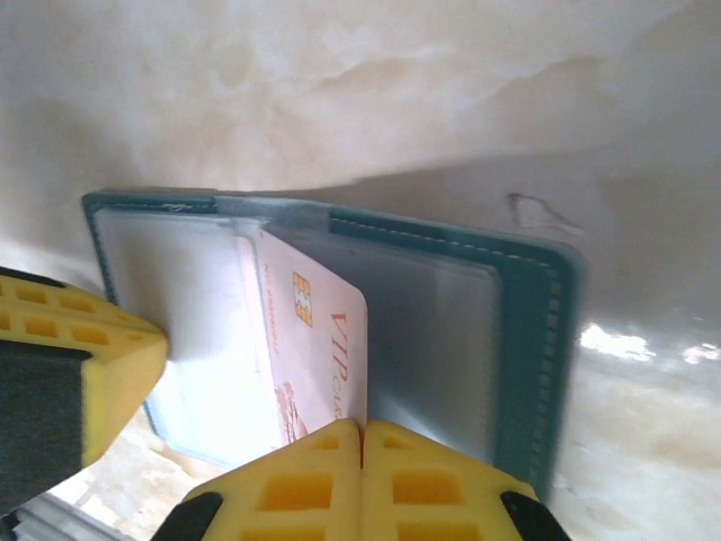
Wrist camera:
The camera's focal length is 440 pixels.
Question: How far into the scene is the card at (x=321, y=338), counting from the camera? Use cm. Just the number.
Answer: 10.4

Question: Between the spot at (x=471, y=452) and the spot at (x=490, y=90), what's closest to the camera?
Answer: spot at (x=490, y=90)

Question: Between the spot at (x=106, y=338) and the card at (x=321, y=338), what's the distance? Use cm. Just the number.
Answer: 7.0

